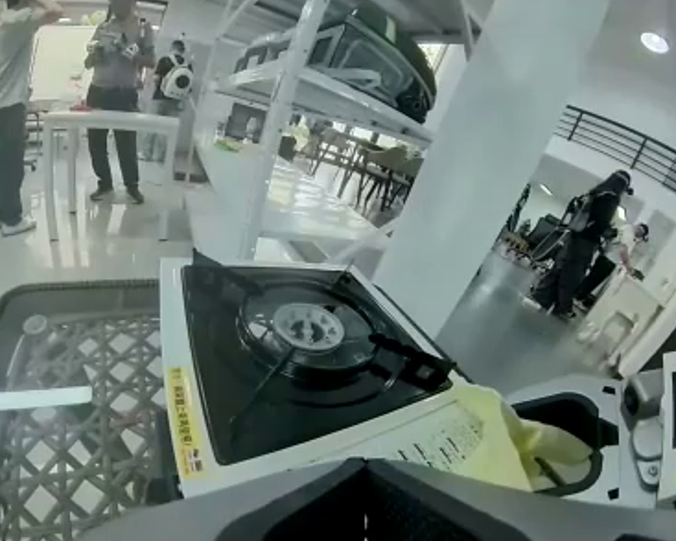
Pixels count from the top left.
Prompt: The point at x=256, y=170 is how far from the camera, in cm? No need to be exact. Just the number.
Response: 66

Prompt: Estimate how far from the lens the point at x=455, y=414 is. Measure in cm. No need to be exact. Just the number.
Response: 20

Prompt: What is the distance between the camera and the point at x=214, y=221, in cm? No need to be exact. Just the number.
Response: 192

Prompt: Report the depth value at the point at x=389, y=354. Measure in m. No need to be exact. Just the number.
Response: 0.26

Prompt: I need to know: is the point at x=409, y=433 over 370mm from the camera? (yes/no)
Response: No.

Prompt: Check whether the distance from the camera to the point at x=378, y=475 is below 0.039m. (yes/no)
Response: No.

